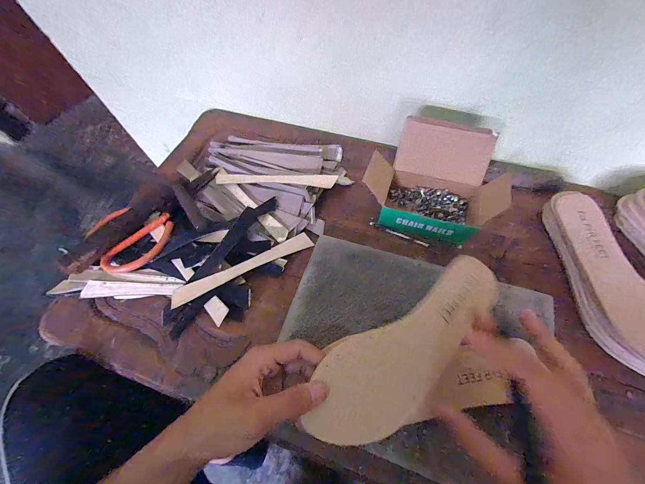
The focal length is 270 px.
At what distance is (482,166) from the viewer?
14.11 inches

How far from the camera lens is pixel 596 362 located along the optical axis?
31.2 centimetres

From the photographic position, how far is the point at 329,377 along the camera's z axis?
234 mm

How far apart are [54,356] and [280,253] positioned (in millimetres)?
305

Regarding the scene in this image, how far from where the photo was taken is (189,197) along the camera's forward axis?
1.290ft

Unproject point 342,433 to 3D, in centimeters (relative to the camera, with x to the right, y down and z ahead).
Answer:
(1.6, 15.5, 22.1)

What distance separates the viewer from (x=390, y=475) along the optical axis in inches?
23.13

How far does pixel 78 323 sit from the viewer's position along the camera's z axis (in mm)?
353

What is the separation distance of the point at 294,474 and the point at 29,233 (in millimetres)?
652

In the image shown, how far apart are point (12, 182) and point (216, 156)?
0.25 m

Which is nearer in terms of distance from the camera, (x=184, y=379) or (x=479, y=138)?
(x=184, y=379)

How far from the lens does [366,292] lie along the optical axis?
0.33 meters

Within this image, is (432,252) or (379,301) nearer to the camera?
(379,301)

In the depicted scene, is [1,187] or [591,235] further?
[591,235]

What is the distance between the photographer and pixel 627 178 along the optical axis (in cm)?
39.4

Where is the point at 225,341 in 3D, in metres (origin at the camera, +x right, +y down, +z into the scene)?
(-0.116, 0.118, 0.326)

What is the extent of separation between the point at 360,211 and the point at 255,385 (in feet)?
0.91

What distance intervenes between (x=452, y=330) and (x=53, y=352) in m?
0.47

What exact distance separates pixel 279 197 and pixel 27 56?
0.944 ft

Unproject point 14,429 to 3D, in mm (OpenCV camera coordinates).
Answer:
(-337, 205, 298)

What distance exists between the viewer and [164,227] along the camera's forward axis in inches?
14.41

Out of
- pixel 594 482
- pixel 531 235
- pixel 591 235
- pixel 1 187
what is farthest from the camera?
pixel 531 235

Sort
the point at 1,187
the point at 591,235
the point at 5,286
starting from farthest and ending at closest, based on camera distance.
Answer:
the point at 591,235 → the point at 5,286 → the point at 1,187
